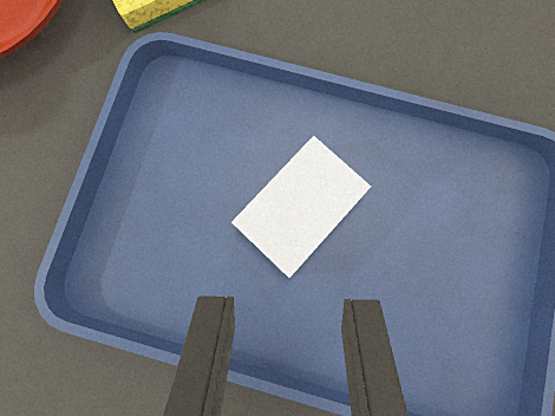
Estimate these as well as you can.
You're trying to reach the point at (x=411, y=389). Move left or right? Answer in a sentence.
For the point at (x=411, y=389), it's right.

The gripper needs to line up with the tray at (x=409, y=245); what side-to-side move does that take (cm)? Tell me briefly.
Close to 8.0 centimetres right.

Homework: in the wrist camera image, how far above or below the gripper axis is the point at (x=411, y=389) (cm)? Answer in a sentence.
Nudge it 17.2 centimetres down.

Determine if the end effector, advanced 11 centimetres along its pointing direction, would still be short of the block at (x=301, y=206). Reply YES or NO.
YES

